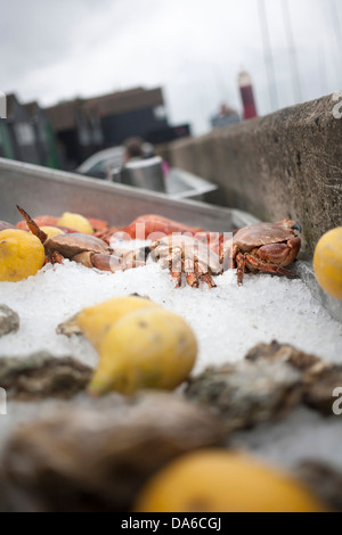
Operator: camera to the oyster @ [247, 392] distance pls
Answer in m. Reply in plain English.
Robot: About 0.505 m.
